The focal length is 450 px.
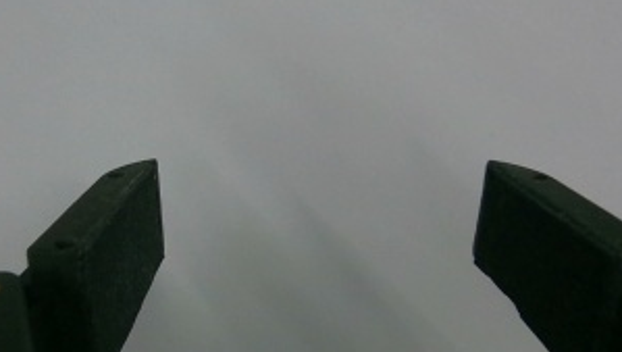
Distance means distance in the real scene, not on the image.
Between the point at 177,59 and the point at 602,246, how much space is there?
0.125 m

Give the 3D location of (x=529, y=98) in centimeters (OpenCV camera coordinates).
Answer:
(8.9, -3.2, 18.9)

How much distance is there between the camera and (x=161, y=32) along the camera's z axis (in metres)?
0.148

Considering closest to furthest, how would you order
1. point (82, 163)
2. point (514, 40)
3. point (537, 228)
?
point (537, 228) → point (82, 163) → point (514, 40)

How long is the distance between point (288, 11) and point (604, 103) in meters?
0.142

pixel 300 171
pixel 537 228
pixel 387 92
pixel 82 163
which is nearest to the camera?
pixel 537 228

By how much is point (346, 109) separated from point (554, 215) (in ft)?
0.292

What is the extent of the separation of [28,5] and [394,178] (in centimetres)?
13.3

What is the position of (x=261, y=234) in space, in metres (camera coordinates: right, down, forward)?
(-0.015, 0.017, 0.131)

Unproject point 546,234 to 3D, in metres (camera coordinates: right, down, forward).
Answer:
(0.041, 0.010, 0.083)

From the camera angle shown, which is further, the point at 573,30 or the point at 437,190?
the point at 573,30

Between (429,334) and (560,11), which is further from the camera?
(560,11)

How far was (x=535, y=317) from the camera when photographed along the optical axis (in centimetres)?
8.8

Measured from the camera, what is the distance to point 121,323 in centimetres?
7.6

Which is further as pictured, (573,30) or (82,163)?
(573,30)

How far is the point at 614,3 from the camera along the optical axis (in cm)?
24.0

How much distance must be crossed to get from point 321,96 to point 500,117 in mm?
73

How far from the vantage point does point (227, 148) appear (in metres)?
0.139

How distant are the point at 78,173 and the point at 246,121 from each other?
2.07 inches

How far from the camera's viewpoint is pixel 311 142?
0.149 meters

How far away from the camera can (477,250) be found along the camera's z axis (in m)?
0.105

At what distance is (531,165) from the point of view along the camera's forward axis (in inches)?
6.82

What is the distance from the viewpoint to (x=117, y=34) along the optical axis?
0.143 m
